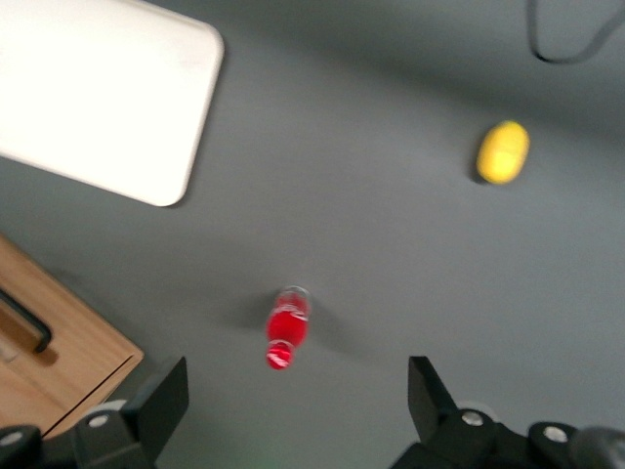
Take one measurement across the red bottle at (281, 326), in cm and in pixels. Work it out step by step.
Real size ≈ 5.3 cm
Edge pixels: (266, 324), (307, 330)
Apparent size = √((307 − 266)² + (330 − 324)²) = 41 px
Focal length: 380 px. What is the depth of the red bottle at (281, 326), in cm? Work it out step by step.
Depth = focal length × real size ÷ apparent size = 380 × 5.3 ÷ 41 = 49.1 cm
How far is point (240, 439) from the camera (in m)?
0.650
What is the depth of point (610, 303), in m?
0.602
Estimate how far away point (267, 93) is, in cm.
54.7
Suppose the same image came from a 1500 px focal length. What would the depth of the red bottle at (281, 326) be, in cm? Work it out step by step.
Depth = focal length × real size ÷ apparent size = 1500 × 5.3 ÷ 41 = 193.9 cm
